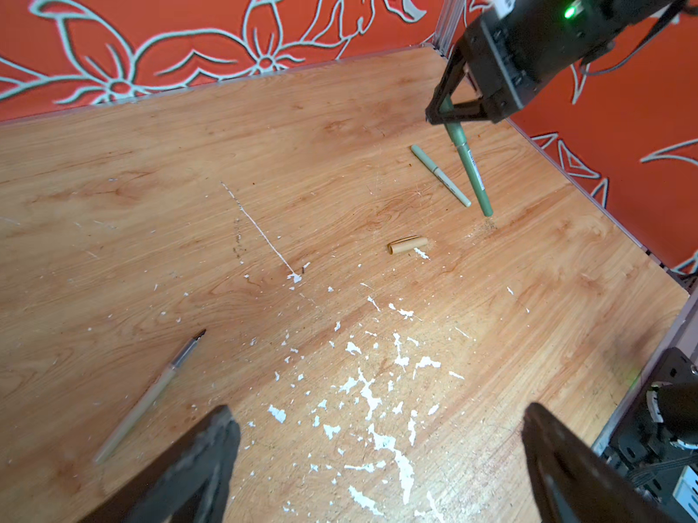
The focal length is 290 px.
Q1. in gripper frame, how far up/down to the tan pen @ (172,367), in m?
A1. down by 0.135

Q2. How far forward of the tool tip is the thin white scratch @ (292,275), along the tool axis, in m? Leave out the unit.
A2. 0.252

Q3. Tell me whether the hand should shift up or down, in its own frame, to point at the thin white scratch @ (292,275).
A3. down

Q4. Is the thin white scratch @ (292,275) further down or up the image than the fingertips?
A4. up

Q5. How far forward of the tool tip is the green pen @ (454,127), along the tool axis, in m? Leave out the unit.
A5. 0.254

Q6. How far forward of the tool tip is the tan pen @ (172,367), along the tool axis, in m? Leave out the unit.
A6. 0.146

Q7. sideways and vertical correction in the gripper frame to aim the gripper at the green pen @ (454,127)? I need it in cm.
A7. right by 8.1, up by 6.0

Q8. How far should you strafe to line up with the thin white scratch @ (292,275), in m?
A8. left by 0.102

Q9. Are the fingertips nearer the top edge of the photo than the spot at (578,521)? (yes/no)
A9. yes

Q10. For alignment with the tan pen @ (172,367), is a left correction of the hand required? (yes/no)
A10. yes

